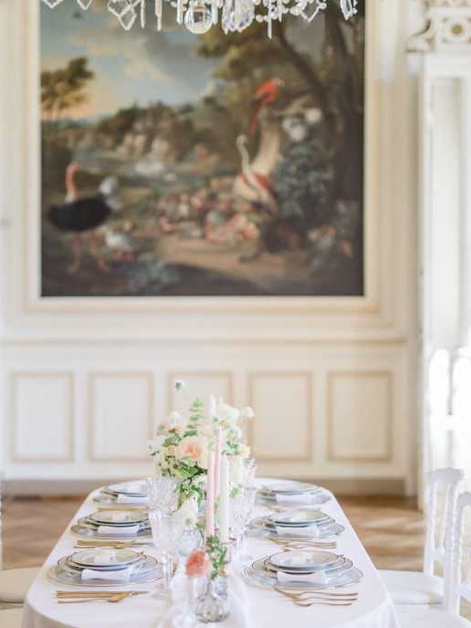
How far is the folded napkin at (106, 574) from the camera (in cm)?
253.1
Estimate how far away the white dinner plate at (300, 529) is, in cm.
304.5
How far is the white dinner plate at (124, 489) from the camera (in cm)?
354.9
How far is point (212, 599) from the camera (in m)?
2.227
